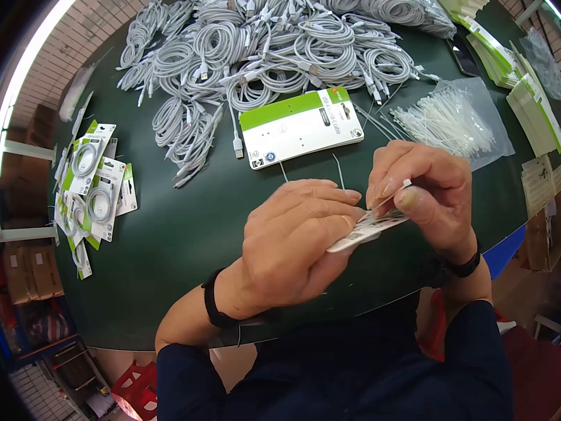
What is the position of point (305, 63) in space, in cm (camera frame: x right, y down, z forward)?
(3.4, -23.1, 28.2)

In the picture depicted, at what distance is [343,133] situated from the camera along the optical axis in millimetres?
306

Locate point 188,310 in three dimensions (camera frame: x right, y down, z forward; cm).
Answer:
(-12.5, 13.1, 25.0)

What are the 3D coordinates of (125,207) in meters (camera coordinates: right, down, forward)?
(-0.337, -0.011, 0.382)

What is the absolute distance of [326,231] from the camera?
0.417ft

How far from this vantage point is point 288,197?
168mm

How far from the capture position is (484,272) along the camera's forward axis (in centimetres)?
20.3

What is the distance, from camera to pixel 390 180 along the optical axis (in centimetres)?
13.1

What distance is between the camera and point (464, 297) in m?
0.212

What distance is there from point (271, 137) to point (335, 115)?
4.15 inches

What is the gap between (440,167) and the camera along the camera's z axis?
11.8 centimetres

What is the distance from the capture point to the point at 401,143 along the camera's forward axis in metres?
0.141

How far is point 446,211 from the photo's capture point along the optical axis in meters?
0.133
